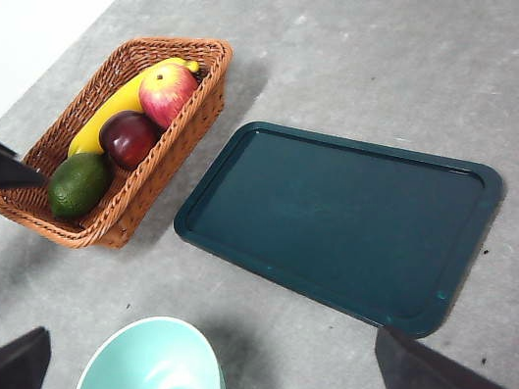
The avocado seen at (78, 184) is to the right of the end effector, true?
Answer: Nope.
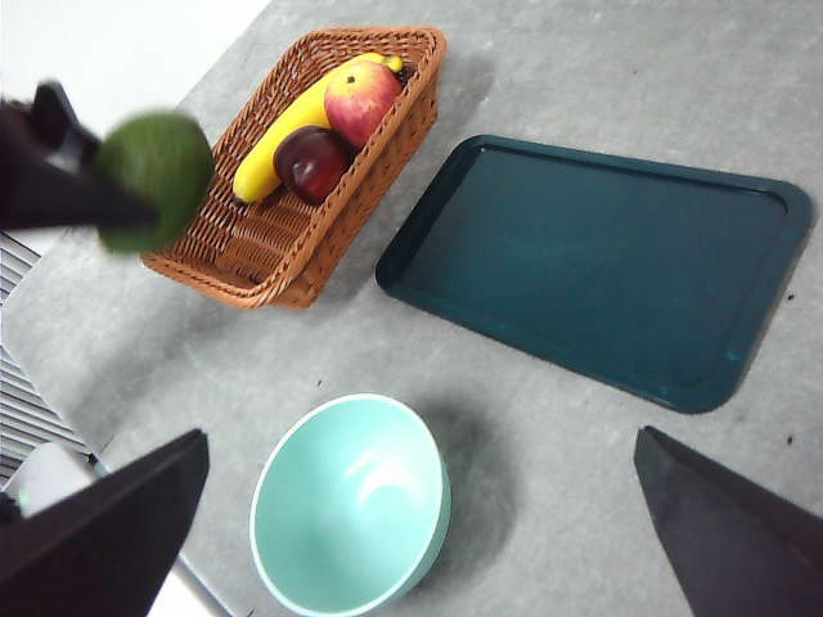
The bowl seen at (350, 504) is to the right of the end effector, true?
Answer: Nope.
